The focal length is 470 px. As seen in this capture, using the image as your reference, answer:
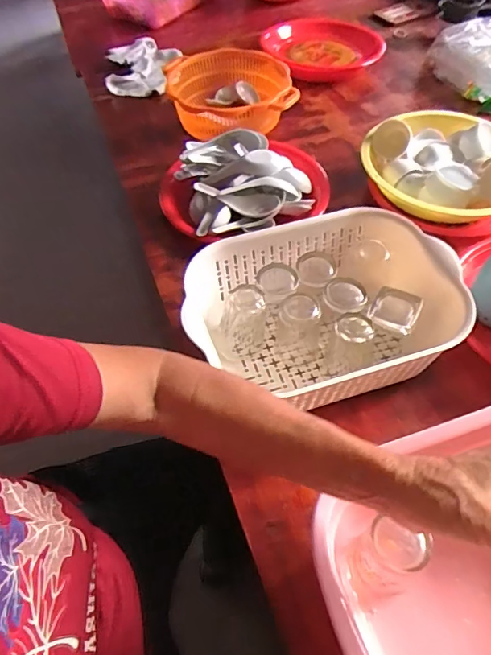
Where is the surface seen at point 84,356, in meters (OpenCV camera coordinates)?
(-0.107, 0.019, 0.314)

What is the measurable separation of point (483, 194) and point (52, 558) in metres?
0.674

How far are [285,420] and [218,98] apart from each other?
79.3 cm

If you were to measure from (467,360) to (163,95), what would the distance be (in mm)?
791

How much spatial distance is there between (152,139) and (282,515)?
82.1 centimetres

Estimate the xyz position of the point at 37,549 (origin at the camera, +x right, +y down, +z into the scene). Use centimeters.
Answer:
(-13.3, 14.3, 30.3)

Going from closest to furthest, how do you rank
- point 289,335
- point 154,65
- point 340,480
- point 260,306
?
point 340,480
point 260,306
point 289,335
point 154,65

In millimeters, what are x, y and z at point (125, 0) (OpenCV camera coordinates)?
(-292, -800, 1154)

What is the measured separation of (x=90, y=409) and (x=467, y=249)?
56.6cm

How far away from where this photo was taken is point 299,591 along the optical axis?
0.426 metres

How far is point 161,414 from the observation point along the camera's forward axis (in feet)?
1.151

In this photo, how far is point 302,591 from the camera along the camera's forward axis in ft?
1.395

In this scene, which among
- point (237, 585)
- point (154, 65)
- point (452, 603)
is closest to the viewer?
point (452, 603)

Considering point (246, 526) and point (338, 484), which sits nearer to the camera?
point (338, 484)

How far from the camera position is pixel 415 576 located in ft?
1.398

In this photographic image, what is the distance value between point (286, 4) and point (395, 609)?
1388mm

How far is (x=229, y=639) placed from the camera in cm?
79.6

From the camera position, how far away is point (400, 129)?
0.748m

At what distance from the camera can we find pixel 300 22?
1104 mm

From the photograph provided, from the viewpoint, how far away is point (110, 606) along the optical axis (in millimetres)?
445

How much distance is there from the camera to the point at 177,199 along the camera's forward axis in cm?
80.2

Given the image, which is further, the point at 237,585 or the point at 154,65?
the point at 154,65

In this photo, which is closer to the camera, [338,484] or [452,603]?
[338,484]
